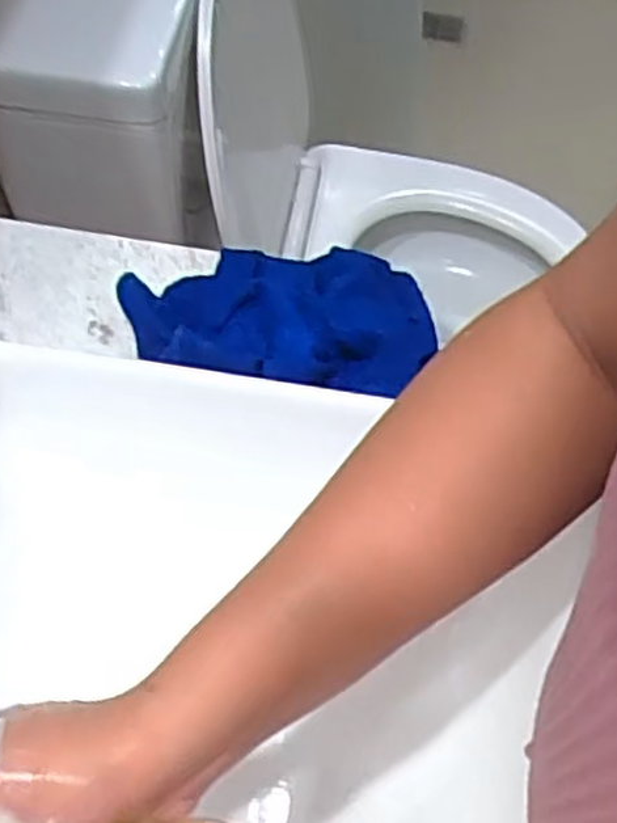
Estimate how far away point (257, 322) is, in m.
0.494
